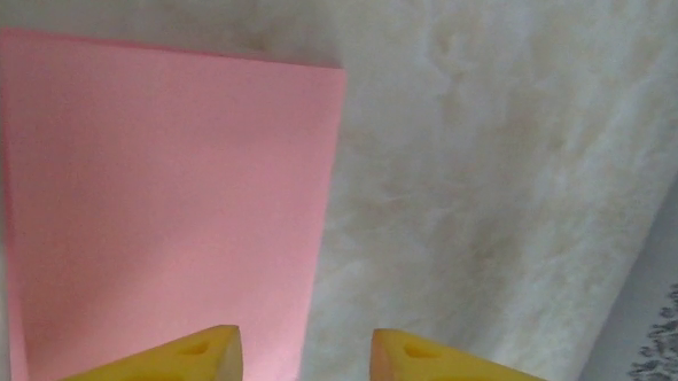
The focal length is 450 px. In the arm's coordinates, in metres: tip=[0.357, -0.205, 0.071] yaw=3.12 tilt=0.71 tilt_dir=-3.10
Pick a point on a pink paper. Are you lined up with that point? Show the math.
Pink paper: at (166, 172)
Where the gripper would land if lowered vertically: (186, 246)
Offset right in the picture ≈ -0.004 m
Offset up in the picture ≈ 0.024 m
Picture right, in the arm's axes = (cos(yaw), sin(yaw)) = (cos(3.12), sin(3.12)) = (-1.000, 0.022)
Picture up, in the arm's axes = (-sin(yaw), cos(yaw)) = (-0.022, -1.000)
Move = offset right × picture right + offset up × picture up = -0.004 × (-1.000, 0.022) + 0.024 × (-0.022, -1.000) = (0.003, -0.024) m
Goal = tip + move = (0.357, -0.205) + (0.003, -0.024) = (0.360, -0.229) m
Distance to move = √(0.003² + (-0.024)²) = 0.024 m
Lined up (within 0.02 m)? 0.024 ≥ 0.02, so no
